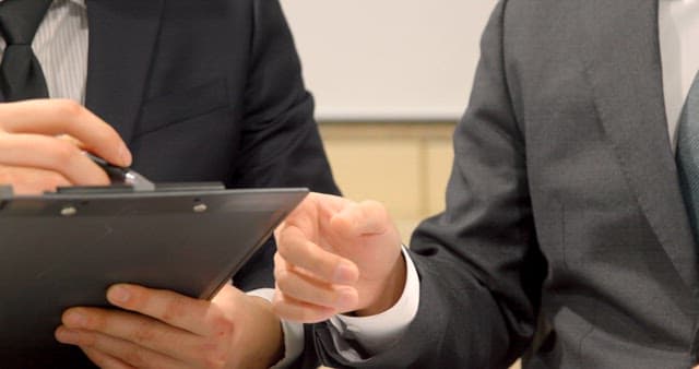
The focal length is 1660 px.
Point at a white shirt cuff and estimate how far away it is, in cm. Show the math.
Location: (382, 321)
Opposite edges: (341, 354), (418, 286)
Size in the image = √((418 - 341)² + (354 - 286)²) = 103 px
Actual size ≈ 8.5 cm
Distance from the camera = focal length · actual size / size in the image = 1660 · 8.5 / 103 = 137.0 cm
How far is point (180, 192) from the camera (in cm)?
106.7
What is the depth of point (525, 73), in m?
1.48
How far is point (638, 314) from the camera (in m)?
1.40
